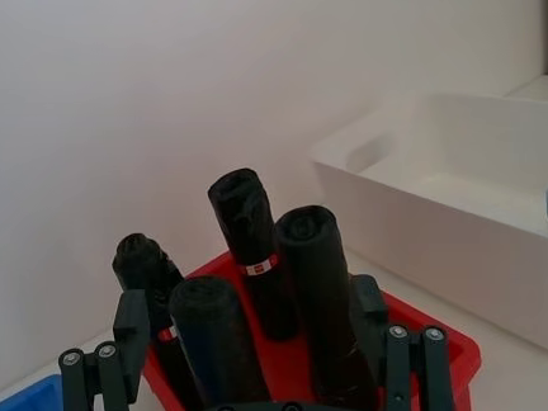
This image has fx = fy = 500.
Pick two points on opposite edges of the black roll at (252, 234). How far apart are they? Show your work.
True size ~ 15.4 cm
Edge pixels: (229, 174), (292, 336)
Apparent size = sqrt((292 - 229)**2 + (336 - 174)**2) = 174 px
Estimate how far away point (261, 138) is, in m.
0.592
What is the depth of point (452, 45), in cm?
72.6
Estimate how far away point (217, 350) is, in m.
0.275
